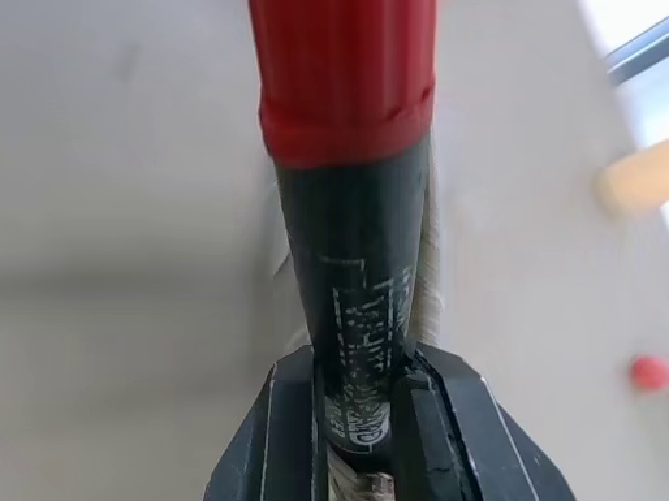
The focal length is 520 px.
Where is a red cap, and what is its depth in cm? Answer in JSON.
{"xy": [348, 80], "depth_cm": 5.0}
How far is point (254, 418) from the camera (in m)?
0.072
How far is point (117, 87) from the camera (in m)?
0.215
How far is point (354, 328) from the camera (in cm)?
7.2
